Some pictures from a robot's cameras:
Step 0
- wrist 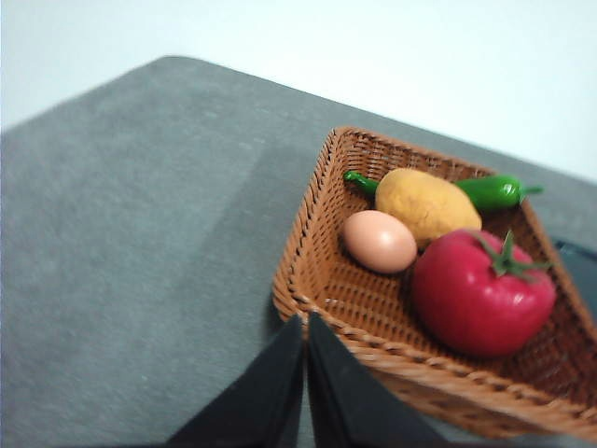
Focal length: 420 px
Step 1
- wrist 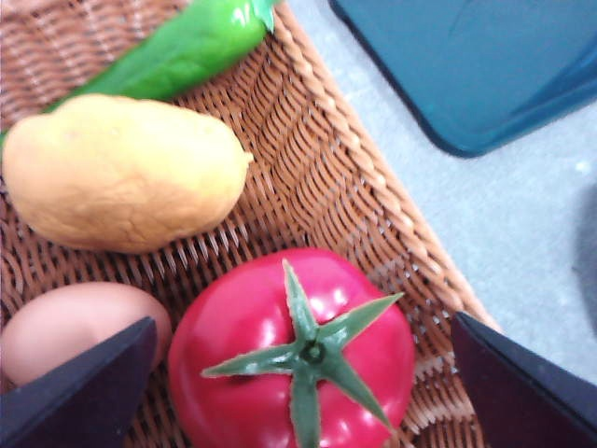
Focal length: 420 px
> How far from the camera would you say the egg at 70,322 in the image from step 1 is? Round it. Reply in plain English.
15cm or so.
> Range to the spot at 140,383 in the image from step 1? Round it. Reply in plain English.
Roughly 11cm.
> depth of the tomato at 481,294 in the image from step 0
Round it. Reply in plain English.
It's 25cm away.
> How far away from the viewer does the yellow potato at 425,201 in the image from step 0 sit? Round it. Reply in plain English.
Estimated at 34cm.
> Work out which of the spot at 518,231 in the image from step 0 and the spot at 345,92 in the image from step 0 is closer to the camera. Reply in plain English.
Going with the spot at 518,231 in the image from step 0.
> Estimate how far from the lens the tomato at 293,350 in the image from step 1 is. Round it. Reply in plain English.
13cm, roughly.
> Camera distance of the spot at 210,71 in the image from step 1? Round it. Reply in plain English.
About 20cm.
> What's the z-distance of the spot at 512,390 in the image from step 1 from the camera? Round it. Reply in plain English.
Close to 9cm.
